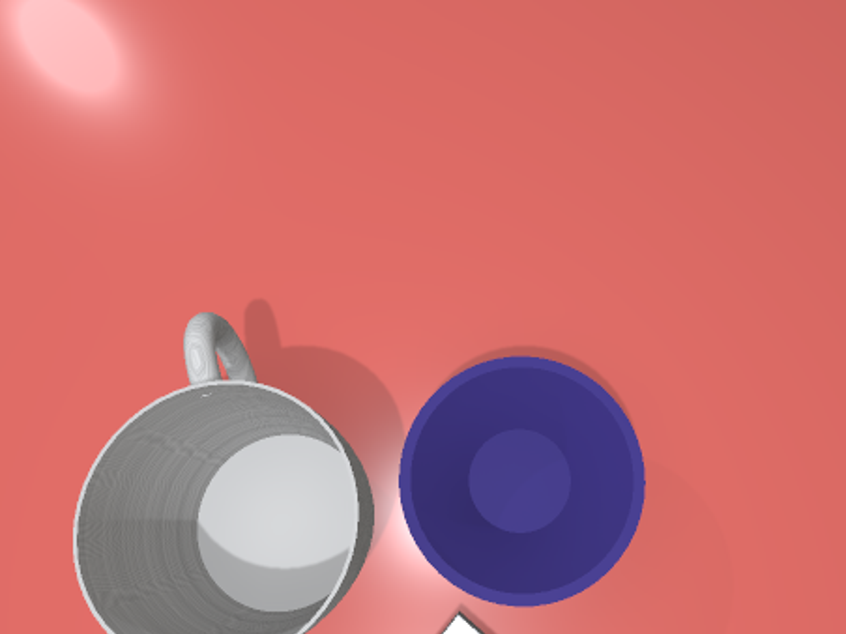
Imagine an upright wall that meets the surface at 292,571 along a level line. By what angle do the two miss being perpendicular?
0 deg

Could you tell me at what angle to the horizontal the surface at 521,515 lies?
0 deg

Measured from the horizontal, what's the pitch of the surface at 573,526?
50 deg

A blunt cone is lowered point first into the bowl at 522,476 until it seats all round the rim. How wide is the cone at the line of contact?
8 cm

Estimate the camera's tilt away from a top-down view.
17 deg

